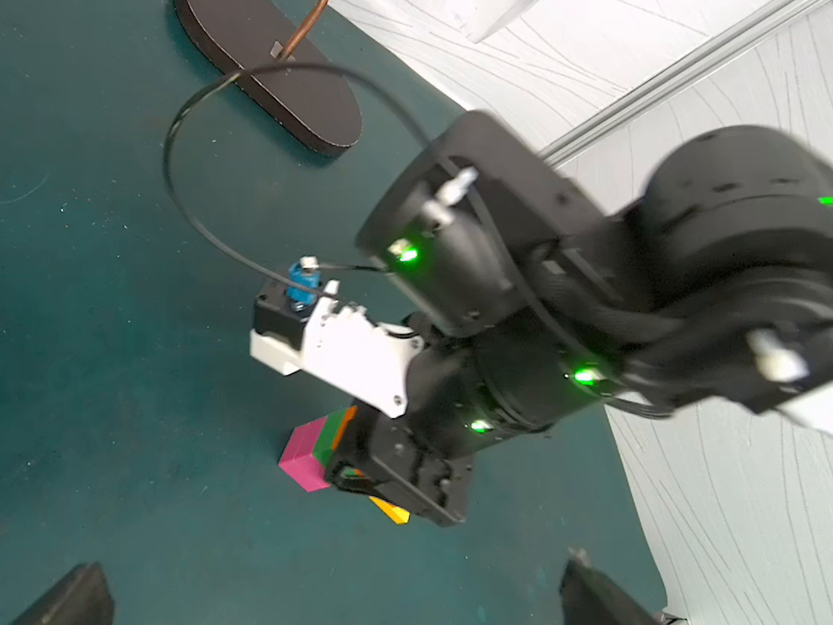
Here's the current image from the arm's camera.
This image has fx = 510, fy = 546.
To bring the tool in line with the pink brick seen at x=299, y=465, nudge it left.
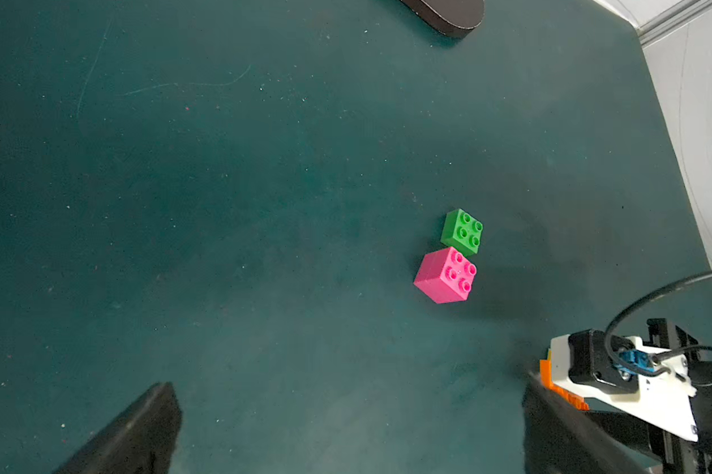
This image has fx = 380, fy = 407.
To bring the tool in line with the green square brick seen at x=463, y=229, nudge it right.
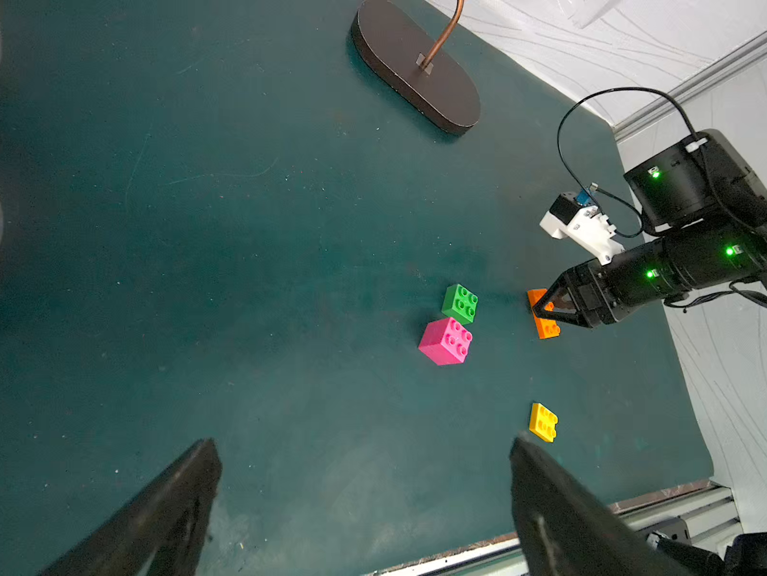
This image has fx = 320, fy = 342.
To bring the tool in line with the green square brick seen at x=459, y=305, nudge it right.
